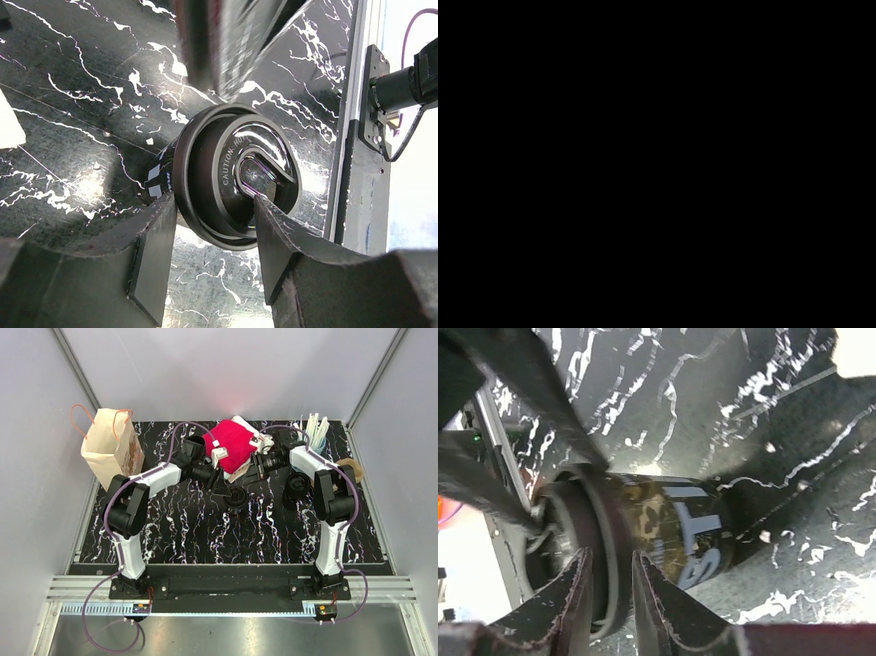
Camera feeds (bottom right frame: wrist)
the cup at pixel [693, 548] side-to-side offset (centimeters): 4.1 to the right
the cup at pixel [693, 548] z-depth (centimeters): 19.9
